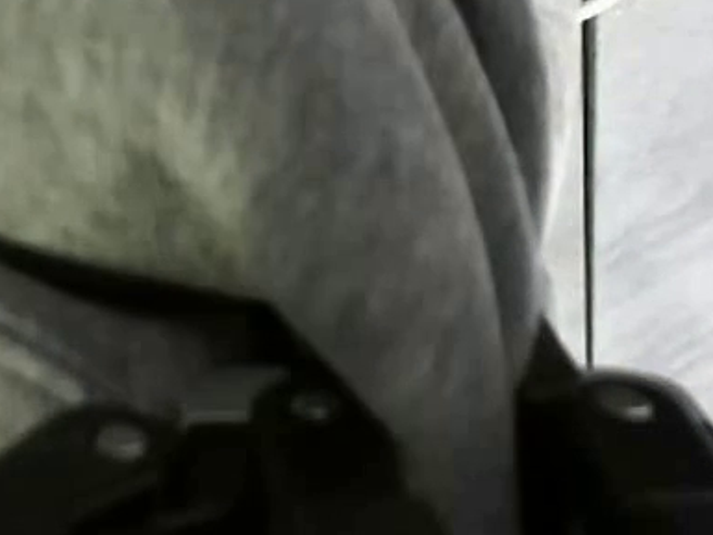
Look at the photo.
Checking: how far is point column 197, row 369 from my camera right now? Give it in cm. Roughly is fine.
15
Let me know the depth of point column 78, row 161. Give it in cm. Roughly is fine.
14
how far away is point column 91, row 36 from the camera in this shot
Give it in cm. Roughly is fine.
13
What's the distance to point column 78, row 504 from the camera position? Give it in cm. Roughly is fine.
11
